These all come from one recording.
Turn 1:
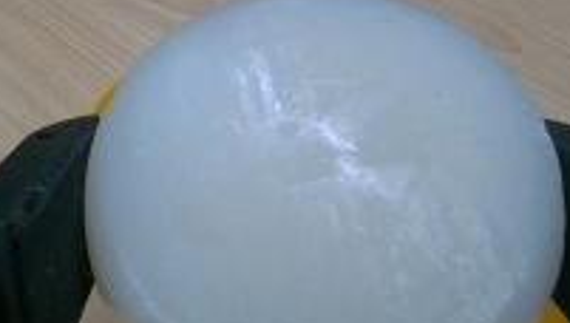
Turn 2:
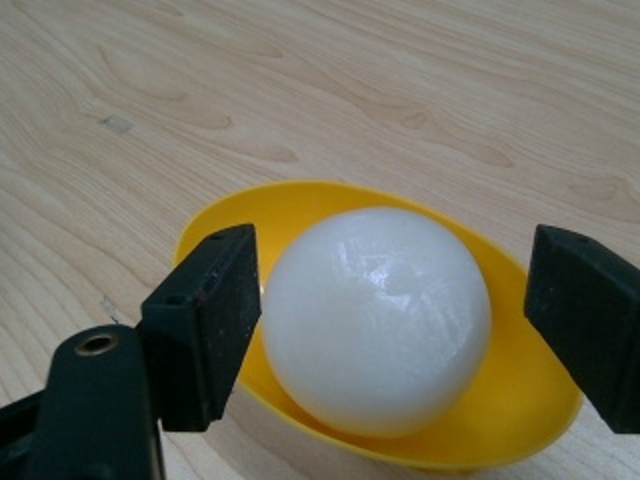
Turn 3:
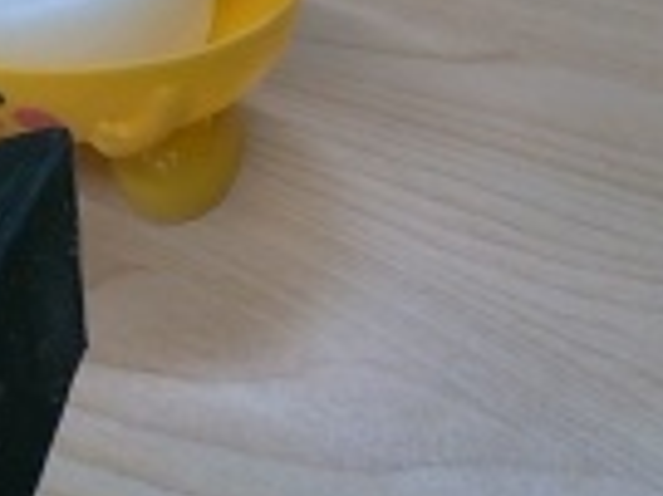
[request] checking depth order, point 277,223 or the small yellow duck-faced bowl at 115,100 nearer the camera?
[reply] small yellow duck-faced bowl at 115,100
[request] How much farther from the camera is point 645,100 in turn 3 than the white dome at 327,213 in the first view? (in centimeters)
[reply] 18.5
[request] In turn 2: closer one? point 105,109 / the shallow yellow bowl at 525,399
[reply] shallow yellow bowl at 525,399
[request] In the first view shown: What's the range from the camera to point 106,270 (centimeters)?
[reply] 7.8
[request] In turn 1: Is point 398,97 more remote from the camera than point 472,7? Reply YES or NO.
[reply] NO
